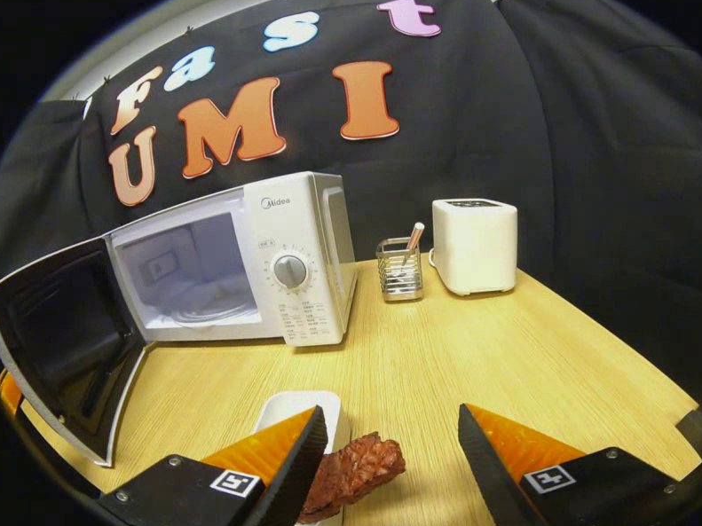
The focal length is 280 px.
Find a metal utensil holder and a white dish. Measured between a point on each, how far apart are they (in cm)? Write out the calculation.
Metal utensil holder: pixel (399, 263), depth: about 46.7 cm
White dish: pixel (285, 404), depth: about 20.3 cm
Gap in the image plane: about 18.7 cm
Depth gap = 46.7 - 20.3 = 26.4 cm
Total distance = sqrt(gap in the image plane^2 + depth gap^2) = sqrt(18.7^2 + 26.4^2) = 32.4 cm
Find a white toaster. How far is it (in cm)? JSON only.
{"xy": [475, 223], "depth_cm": 38.2}
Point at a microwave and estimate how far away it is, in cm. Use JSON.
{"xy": [277, 264], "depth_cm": 29.4}
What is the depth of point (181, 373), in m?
0.311
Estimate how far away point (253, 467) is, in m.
0.080
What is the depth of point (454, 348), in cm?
32.4
